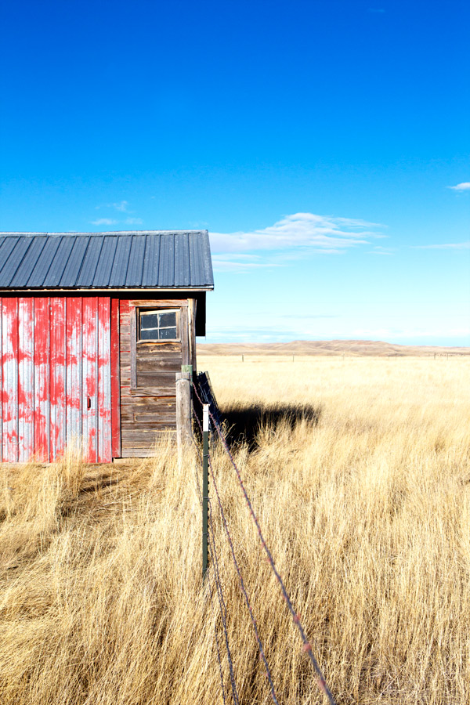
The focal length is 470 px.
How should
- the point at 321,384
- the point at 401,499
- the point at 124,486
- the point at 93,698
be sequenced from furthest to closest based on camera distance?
the point at 321,384
the point at 124,486
the point at 401,499
the point at 93,698

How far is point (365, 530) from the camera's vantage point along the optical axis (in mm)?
4574

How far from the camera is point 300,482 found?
6.27 m

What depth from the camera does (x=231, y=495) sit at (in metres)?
5.28

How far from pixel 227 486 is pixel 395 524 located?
189 cm

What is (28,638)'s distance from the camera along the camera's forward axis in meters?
2.95

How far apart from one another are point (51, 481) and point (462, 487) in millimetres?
5610

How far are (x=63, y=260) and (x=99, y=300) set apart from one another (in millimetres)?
1110

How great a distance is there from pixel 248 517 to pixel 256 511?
40 centimetres

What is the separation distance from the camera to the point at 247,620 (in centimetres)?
309

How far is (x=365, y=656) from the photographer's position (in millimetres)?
3020

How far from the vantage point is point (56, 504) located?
5.63m

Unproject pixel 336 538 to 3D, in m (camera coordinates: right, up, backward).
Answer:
(0.93, -1.70, -4.27)

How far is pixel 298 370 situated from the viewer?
34.6 metres

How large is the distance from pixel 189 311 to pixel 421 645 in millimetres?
6181

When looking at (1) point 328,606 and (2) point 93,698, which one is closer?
(2) point 93,698

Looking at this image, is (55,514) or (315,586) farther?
(55,514)

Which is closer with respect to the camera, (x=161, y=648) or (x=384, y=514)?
(x=161, y=648)

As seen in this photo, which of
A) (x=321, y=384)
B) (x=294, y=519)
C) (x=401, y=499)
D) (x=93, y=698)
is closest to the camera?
(x=93, y=698)

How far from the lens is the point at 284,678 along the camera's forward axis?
2668 millimetres

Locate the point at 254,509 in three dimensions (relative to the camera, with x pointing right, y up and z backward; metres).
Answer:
(0.20, -1.64, -4.89)

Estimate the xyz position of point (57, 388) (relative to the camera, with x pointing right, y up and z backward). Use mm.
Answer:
(-3121, -627, -8234)

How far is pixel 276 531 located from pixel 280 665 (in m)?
1.45
